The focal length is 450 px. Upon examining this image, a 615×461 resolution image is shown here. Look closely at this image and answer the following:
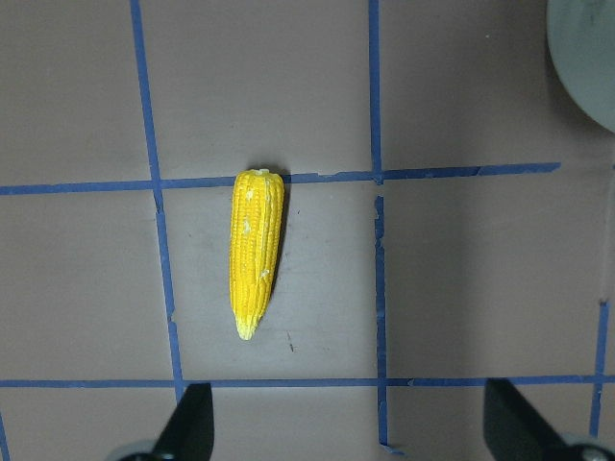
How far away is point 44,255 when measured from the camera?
0.50m

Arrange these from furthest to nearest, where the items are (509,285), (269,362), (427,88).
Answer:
(269,362)
(509,285)
(427,88)

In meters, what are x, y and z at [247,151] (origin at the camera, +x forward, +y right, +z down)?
(0.466, -0.066, -0.085)

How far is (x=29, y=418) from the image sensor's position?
0.55m

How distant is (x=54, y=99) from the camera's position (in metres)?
0.47

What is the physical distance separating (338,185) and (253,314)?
161 millimetres

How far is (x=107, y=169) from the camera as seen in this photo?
0.48m

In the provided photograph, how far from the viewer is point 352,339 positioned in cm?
50.1

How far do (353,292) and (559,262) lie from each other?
0.22 meters

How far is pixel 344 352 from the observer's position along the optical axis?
0.51 meters

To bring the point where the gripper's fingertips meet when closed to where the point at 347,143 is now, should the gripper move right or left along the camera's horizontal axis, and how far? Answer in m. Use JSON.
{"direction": "right", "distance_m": 0.026}

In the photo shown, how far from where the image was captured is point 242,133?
1.519ft

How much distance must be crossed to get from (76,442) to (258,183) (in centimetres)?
41.0

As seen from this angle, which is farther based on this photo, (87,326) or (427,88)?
(87,326)

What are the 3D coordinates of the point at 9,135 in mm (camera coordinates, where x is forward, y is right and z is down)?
(478, -324, -104)

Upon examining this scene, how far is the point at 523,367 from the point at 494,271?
11.8 cm

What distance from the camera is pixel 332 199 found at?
0.47 metres

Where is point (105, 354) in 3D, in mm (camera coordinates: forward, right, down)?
(524, -241, 145)

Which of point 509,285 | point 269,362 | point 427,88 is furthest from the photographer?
point 269,362

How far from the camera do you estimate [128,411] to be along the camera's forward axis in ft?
1.76

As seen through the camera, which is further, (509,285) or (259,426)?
(259,426)

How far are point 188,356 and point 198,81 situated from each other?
307 mm

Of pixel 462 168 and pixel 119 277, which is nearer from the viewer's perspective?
pixel 462 168

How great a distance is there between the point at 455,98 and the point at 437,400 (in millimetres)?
331

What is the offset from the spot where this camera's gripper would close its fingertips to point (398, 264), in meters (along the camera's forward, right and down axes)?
(0.320, 0.083, -0.023)

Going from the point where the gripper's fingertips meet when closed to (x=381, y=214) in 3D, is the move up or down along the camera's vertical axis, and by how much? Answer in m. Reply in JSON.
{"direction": "up", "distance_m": 0.076}

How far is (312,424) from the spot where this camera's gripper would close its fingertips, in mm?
402
